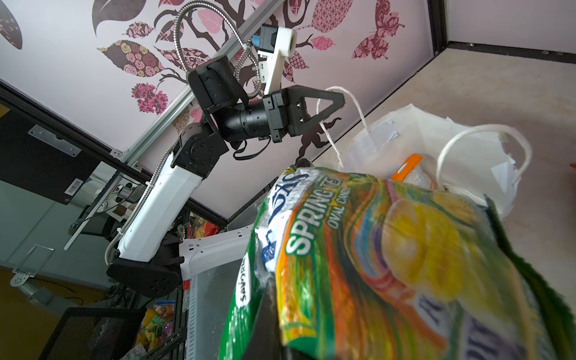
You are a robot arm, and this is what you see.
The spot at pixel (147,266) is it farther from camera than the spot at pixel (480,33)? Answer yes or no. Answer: No.
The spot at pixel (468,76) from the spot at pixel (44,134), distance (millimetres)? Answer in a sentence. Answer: The Euclidean distance from the spot at pixel (468,76) to the spot at pixel (44,134) measures 1212 mm.
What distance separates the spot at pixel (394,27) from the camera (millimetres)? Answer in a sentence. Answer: The photo places the spot at pixel (394,27) at a depth of 649 mm.
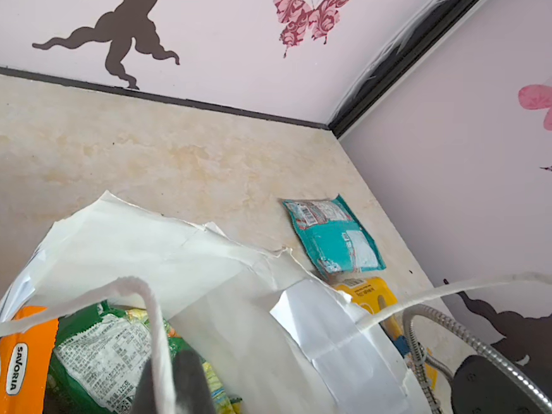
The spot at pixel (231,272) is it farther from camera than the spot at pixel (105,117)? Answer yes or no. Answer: No.
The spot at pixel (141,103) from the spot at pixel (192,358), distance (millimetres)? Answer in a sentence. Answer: The Euclidean distance from the spot at pixel (141,103) to the spot at pixel (192,358) measures 626 mm.
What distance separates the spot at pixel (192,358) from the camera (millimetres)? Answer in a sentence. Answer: The photo places the spot at pixel (192,358) at a depth of 92 mm.
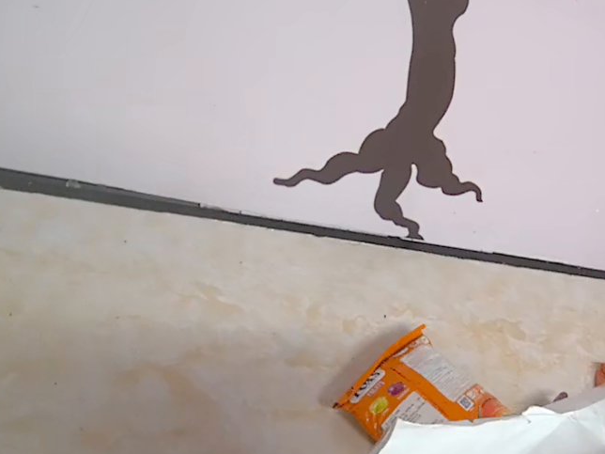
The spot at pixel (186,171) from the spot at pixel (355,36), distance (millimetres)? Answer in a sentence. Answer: The Euclidean distance from the spot at pixel (186,171) to the spot at pixel (355,36) measures 209 mm.
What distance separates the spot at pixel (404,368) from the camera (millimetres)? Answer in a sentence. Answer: The photo places the spot at pixel (404,368) at a depth of 545 mm.
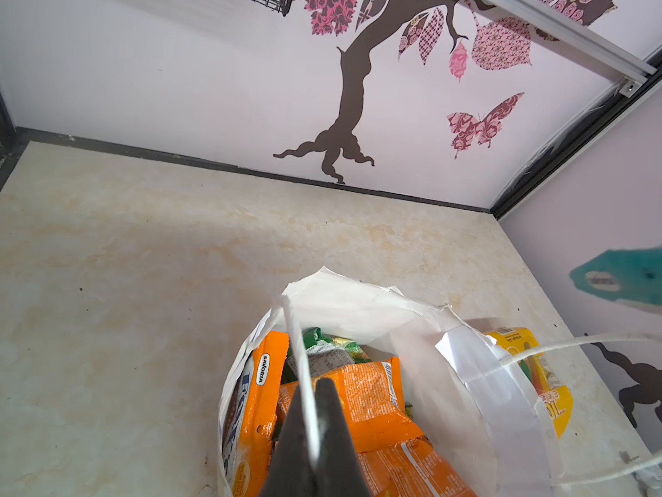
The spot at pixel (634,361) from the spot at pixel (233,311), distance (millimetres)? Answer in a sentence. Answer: The Euclidean distance from the spot at pixel (634,361) to the spot at pixel (233,311) measures 865 mm.
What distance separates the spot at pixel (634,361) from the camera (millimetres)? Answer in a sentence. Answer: The photo places the spot at pixel (634,361) at a depth of 721 mm.
